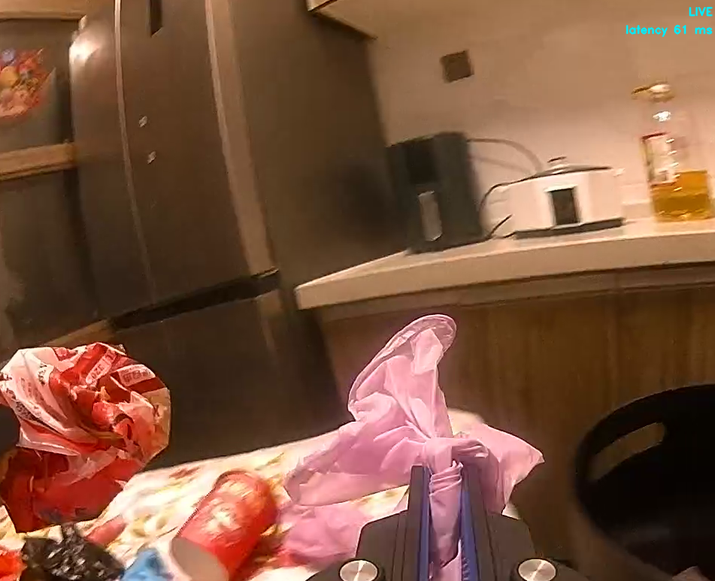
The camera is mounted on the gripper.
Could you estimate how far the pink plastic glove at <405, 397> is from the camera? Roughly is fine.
0.15m.
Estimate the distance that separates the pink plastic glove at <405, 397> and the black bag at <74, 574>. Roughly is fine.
0.33m.
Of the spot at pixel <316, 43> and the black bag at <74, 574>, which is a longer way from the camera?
The spot at pixel <316, 43>.
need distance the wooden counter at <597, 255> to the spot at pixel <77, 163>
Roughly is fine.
1.47m.
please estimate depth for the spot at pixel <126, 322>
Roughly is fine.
1.26m.
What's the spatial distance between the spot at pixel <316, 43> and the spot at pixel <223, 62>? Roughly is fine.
0.38m.
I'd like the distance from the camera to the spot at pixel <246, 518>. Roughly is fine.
0.32m.
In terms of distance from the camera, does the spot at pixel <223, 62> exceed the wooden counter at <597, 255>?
Yes.
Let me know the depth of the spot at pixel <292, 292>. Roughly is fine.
1.02m.
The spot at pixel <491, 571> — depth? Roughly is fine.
0.07m.
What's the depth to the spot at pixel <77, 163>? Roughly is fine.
1.27m.
